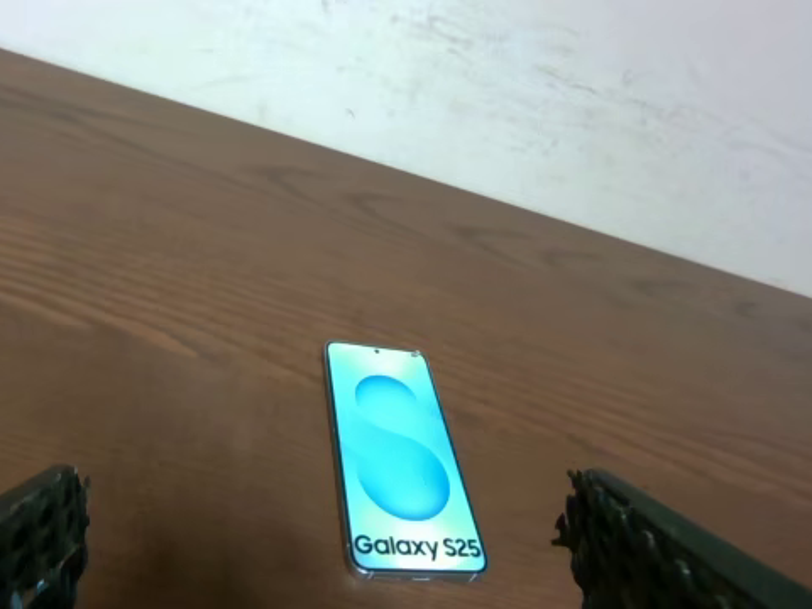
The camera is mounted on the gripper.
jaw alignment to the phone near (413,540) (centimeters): 4.2 to the right, 14.0 down
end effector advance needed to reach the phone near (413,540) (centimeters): 11.2
